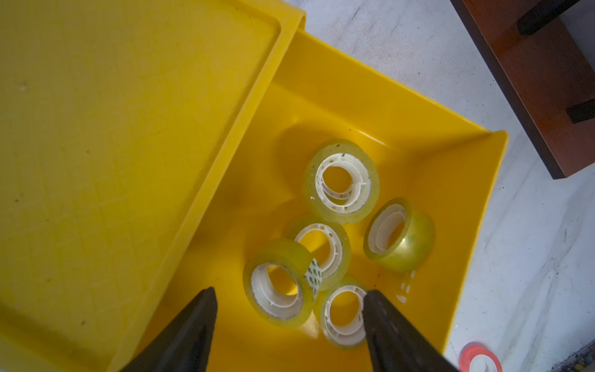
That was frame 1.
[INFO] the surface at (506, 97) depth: 14 inches
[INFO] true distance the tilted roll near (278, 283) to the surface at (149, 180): 4 inches
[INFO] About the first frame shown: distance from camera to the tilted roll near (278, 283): 6 inches
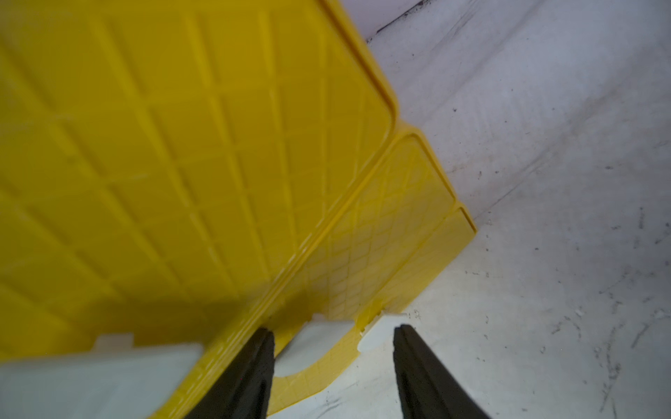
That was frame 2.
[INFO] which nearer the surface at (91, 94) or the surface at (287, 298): The surface at (91, 94)
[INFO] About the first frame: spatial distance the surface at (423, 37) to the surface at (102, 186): 19 inches
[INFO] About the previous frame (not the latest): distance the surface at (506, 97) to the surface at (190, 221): 20 inches
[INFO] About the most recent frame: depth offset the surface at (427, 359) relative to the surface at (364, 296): -2 inches
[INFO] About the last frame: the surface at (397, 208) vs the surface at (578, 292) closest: The surface at (397, 208)
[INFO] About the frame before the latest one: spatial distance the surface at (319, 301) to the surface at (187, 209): 4 inches
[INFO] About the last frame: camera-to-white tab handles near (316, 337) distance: 4 inches
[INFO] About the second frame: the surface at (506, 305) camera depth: 6 inches
